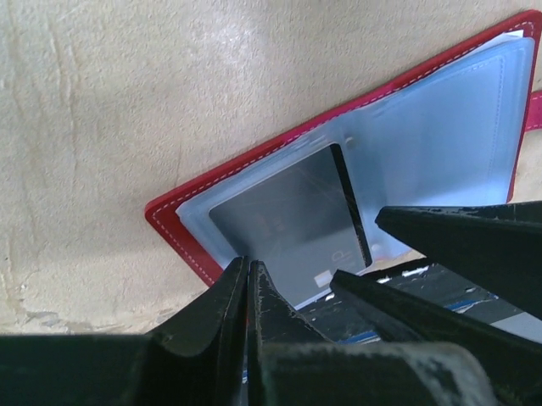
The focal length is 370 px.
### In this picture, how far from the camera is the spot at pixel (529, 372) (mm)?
82 mm

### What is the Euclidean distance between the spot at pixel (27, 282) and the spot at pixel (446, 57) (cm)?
17.8 cm

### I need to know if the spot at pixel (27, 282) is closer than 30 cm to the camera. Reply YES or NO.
YES

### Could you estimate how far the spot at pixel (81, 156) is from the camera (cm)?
11.4 cm

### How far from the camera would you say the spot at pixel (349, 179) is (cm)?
15.0 cm

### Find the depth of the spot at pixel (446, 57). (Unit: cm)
12.9 cm

